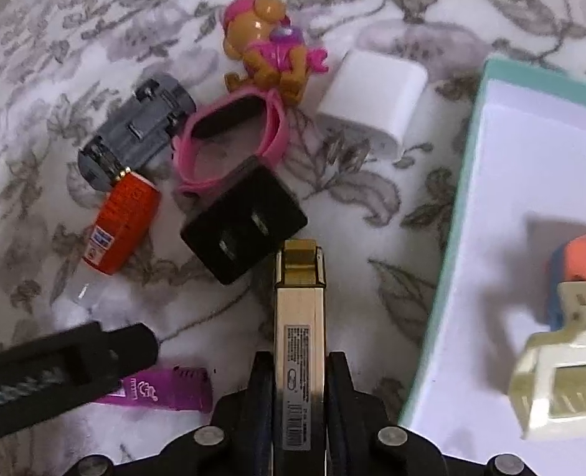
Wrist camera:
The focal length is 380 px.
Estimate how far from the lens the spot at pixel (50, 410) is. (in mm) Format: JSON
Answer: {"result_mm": 78}
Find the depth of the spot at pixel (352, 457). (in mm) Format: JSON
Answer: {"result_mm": 72}
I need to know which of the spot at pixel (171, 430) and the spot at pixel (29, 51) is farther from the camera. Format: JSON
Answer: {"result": "spot at pixel (29, 51)"}
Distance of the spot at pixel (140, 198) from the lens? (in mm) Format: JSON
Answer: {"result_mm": 184}
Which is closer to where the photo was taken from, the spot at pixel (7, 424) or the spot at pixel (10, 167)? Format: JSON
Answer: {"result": "spot at pixel (7, 424)"}
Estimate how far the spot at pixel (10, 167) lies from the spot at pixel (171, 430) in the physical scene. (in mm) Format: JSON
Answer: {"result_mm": 265}
